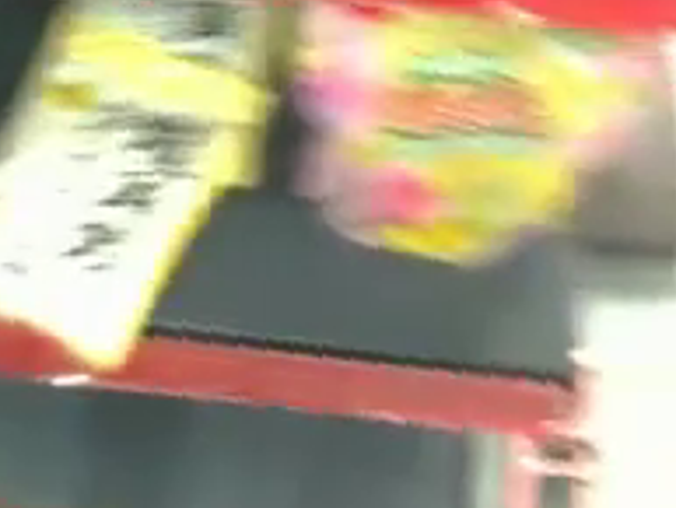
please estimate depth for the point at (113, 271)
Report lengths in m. 0.625 metres
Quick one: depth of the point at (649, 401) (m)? 1.188 metres
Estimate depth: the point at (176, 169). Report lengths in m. 0.649 metres
